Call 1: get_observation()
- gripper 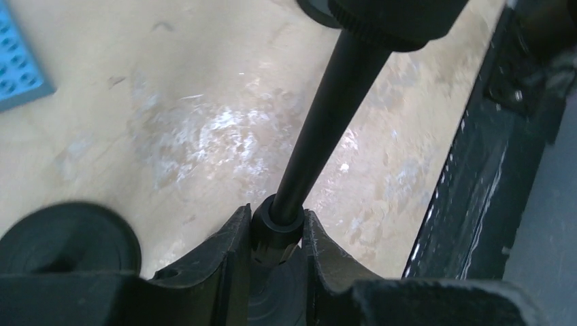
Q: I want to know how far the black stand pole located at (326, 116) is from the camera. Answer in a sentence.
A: The camera is 3.1 inches from the black stand pole located at (326, 116).
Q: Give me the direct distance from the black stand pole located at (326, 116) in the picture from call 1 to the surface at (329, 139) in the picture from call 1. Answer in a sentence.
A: It's about 0.3 inches.
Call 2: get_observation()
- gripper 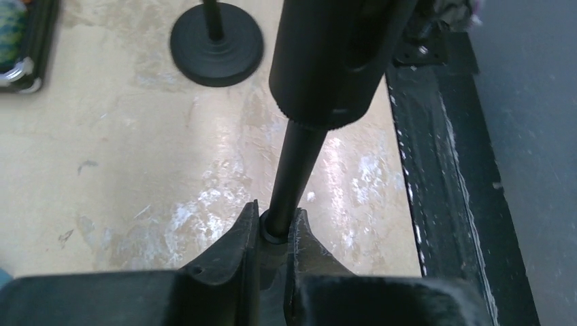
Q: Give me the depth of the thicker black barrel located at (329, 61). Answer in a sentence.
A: The thicker black barrel located at (329, 61) sits about 2.5 inches away.
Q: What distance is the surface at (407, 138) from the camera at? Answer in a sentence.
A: The depth is 13.3 inches.
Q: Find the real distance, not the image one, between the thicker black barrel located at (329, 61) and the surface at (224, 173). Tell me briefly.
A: Just about 10.2 inches.
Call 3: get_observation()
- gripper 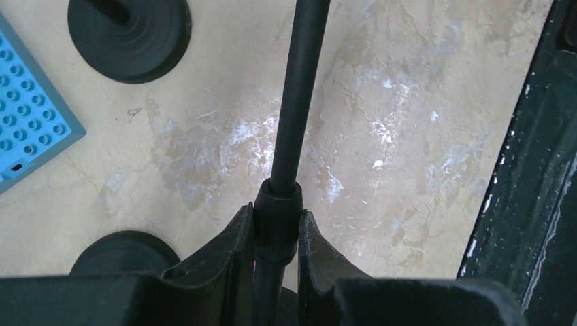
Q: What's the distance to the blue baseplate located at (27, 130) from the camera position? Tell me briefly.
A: Looks like 10.3 inches.
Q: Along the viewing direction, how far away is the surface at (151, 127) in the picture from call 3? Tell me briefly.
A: Around 11.0 inches.
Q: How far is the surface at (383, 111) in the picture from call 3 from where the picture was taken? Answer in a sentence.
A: That's 10.9 inches.
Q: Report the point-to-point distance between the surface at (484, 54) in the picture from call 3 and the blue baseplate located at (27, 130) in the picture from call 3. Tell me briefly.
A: ~16.9 inches
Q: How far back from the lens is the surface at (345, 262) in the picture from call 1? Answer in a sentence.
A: The camera is 3.1 inches from the surface at (345, 262) in the picture from call 1.
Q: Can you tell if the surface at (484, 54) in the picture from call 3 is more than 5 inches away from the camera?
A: Yes
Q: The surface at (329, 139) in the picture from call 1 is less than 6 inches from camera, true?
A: Yes
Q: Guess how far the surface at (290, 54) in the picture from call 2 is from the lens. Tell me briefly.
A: About 2.6 inches from the camera.
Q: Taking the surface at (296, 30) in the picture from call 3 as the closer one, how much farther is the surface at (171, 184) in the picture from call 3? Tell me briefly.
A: Something like 7.1 inches.
